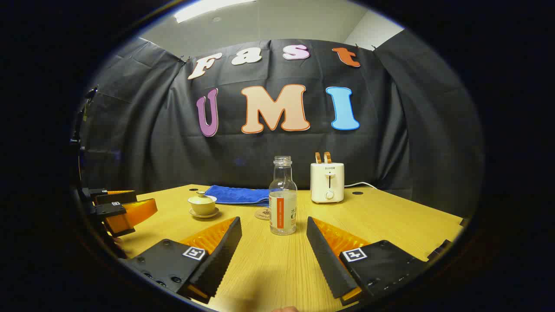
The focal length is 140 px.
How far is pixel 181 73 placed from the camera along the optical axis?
0.81m

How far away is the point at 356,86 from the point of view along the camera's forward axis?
660 mm

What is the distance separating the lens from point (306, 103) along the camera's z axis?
0.71m

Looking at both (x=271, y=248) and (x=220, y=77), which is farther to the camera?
(x=220, y=77)

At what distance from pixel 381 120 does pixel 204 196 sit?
97.1 centimetres

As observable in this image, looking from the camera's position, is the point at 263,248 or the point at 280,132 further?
the point at 280,132

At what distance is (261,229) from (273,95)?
758 mm

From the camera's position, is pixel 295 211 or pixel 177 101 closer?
pixel 295 211

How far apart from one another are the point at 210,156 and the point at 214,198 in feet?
1.68

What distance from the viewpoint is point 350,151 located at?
2.228ft

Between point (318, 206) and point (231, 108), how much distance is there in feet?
2.49

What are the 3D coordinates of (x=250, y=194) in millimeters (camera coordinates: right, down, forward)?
(-119, 167, 555)

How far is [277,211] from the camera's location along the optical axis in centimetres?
27.4

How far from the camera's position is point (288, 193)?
0.28m

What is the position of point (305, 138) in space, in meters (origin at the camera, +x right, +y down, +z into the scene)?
(0.146, -0.130, 0.715)

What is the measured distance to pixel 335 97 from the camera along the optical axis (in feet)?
2.24

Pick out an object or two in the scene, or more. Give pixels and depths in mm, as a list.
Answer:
- coaster [262,213]: 412 mm
- bottle [282,196]: 272 mm
- toaster [327,181]: 482 mm
- towel [236,194]: 544 mm
- lidded teacup [202,204]: 327 mm

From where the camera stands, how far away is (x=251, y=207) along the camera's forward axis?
47.6 cm
